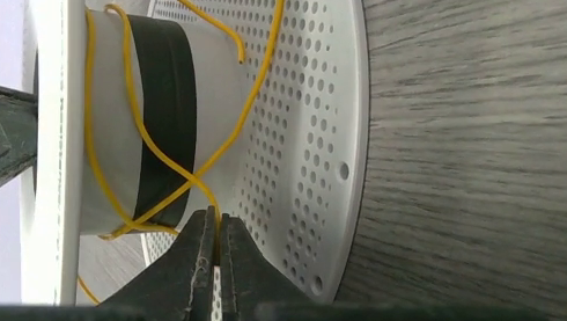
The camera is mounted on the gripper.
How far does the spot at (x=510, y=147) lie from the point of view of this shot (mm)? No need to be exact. Looks like 86mm.
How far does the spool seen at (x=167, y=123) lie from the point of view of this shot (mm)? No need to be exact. Looks like 145mm.
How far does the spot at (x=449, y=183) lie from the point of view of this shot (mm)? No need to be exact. Looks like 97mm.
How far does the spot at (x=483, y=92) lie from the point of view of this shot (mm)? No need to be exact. Looks like 91mm.
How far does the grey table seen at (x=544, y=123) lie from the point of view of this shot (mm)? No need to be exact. Looks like 82mm.
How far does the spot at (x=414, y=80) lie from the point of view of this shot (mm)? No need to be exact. Looks like 105mm.
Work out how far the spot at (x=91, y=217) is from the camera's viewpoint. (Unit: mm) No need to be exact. Maybe 139mm.
